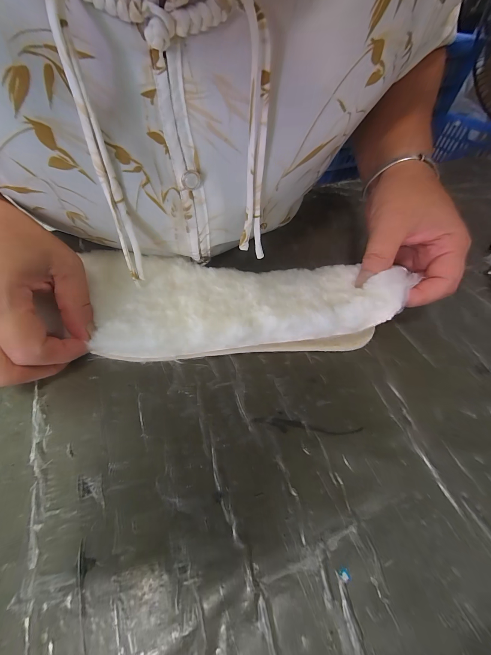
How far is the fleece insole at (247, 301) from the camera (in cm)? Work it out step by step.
Endpoints: (80, 259), (418, 278)
True size ~ 26.7 cm
Apparent size = sqrt((418 - 80)**2 + (278 - 259)**2) = 339 px
Focal length ~ 270 px
Distance from the camera = focal length * true size / apparent size = 270 * 26.7 / 339 = 21.3 cm
